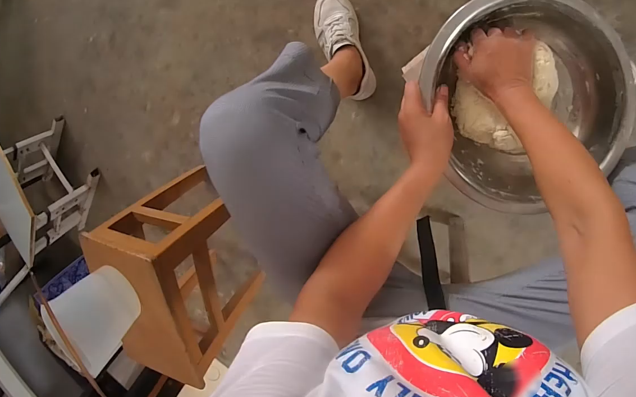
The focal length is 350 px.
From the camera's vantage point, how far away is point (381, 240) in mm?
392

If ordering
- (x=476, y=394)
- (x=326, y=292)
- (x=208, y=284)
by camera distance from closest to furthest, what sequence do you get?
(x=476, y=394), (x=326, y=292), (x=208, y=284)

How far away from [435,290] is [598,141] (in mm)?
349

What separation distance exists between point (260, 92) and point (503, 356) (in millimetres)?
345

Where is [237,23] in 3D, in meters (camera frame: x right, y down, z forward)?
(-0.218, -0.410, 0.748)

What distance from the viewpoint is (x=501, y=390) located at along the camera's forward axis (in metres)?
0.199

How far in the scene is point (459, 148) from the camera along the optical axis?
49.8cm

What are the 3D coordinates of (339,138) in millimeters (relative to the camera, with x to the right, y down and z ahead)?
(48, -136, 779)

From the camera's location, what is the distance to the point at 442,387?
0.674ft

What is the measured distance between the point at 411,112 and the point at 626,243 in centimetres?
29.8

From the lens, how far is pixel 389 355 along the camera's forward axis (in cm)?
23.8

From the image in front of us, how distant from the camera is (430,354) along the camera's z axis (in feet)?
0.770

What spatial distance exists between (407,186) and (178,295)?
437mm

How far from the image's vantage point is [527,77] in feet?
1.234

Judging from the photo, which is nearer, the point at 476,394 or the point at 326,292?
the point at 476,394

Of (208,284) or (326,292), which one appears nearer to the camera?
(326,292)

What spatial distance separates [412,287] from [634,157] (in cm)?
41.3

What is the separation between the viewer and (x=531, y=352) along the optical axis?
209 millimetres

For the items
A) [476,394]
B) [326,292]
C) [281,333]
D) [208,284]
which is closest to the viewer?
[476,394]

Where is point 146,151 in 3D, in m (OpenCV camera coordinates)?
(-0.549, -0.129, 0.985)

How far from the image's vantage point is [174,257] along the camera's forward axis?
1.813 ft

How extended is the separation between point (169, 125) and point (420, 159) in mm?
780
